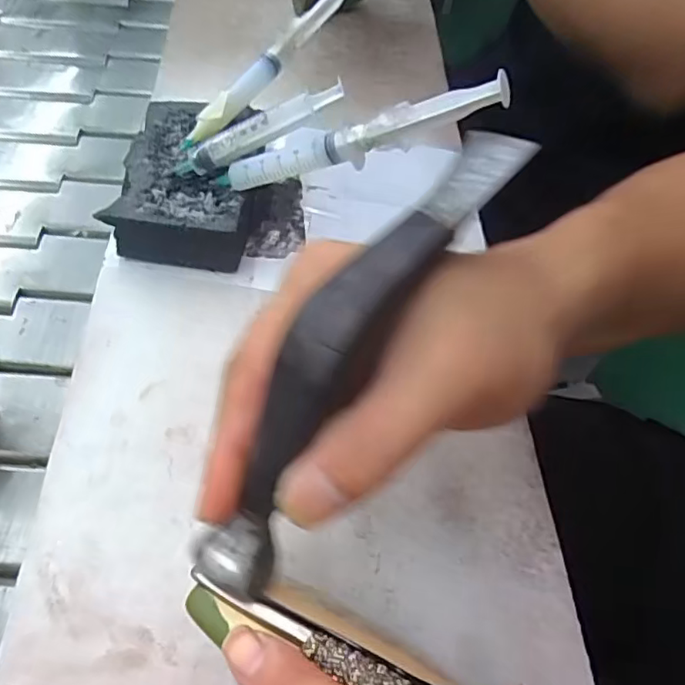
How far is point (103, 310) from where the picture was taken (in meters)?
0.328

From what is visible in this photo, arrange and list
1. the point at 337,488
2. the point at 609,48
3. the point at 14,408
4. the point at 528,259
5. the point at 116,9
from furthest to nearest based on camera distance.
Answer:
the point at 116,9, the point at 609,48, the point at 14,408, the point at 528,259, the point at 337,488

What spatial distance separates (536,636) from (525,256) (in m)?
0.168

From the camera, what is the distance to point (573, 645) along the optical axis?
25.9 centimetres

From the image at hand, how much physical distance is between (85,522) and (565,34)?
1.738 feet

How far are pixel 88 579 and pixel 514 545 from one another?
0.198m

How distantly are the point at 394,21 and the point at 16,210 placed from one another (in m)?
0.394

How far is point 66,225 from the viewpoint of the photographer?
43.3 cm

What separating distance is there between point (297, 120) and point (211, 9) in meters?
0.313

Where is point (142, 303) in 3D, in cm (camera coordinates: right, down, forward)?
(-11.9, -2.3, 33.4)

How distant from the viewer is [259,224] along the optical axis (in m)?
0.384

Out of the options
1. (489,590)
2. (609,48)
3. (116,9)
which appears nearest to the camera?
(489,590)

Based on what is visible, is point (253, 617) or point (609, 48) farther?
point (609, 48)

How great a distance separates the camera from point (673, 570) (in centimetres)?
47.7

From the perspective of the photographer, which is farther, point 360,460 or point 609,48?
point 609,48

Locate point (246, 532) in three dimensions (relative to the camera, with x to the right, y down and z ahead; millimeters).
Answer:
(-31, 61, 179)

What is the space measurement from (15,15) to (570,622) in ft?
2.453

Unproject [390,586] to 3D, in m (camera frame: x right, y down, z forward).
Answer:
(0.021, 0.113, 0.262)

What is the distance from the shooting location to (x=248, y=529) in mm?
179

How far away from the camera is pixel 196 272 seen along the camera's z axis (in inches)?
13.85

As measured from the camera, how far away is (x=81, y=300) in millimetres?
395

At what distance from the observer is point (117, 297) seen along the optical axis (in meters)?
0.335

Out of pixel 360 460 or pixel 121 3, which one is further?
pixel 121 3
